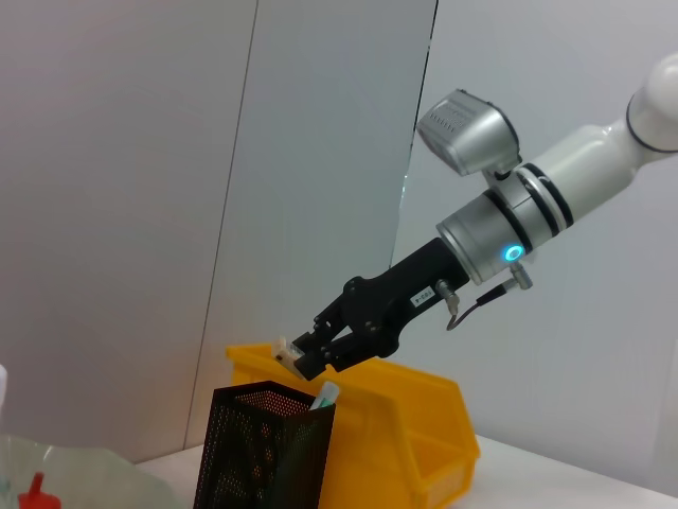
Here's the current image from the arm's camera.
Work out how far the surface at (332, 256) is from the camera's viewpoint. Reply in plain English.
Around 86 centimeters.
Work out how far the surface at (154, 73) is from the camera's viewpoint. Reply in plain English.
Around 55 centimeters.
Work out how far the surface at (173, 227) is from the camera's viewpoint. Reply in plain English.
Around 60 centimeters.
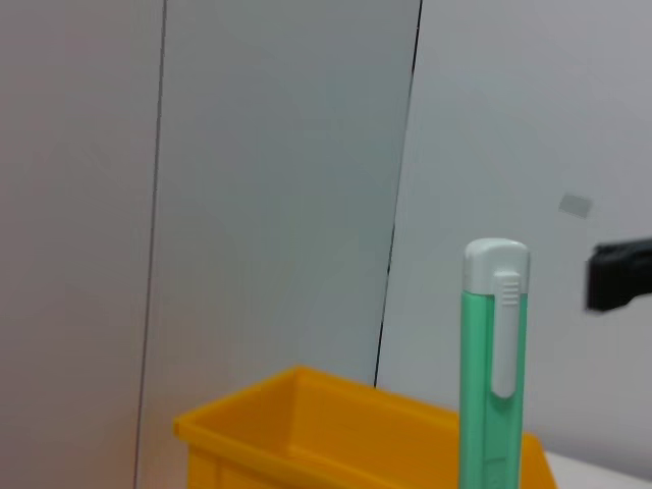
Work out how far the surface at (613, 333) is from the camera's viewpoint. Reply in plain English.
Around 67 centimeters.
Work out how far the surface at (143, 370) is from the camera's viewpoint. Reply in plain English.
Around 42 centimeters.
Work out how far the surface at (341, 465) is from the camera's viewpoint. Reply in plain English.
Around 46 centimeters.
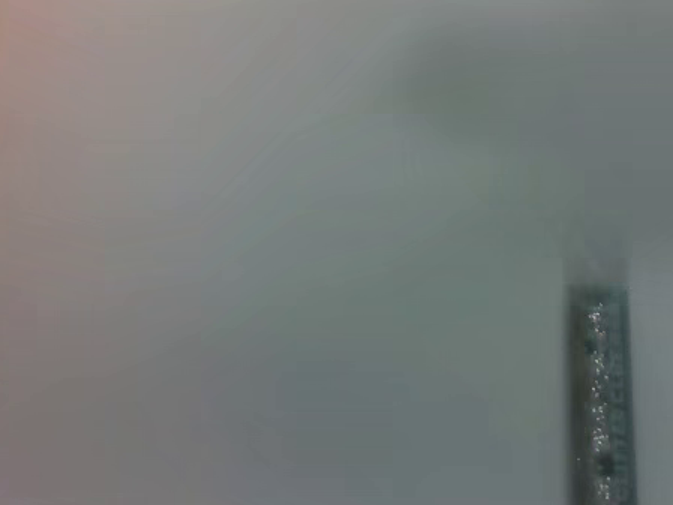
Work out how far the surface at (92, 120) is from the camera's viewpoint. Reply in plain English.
Around 27 centimeters.
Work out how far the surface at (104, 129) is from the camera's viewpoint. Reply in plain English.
Around 27 centimeters.
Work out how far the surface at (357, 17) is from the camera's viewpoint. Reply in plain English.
Around 27 centimeters.
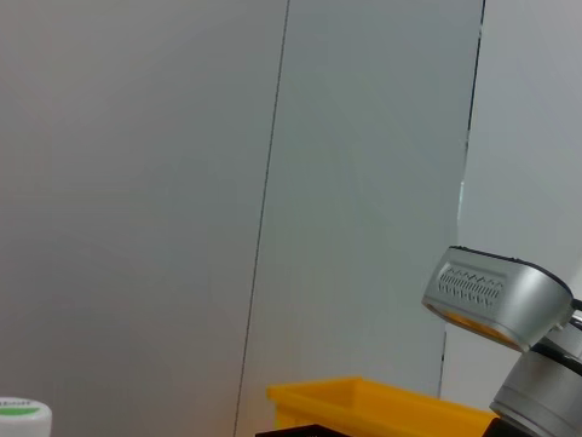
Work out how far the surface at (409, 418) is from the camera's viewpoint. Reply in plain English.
Around 69 centimeters.
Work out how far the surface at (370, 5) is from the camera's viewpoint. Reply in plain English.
Around 82 centimeters.
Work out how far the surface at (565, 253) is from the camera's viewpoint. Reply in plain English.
Around 94 centimeters.
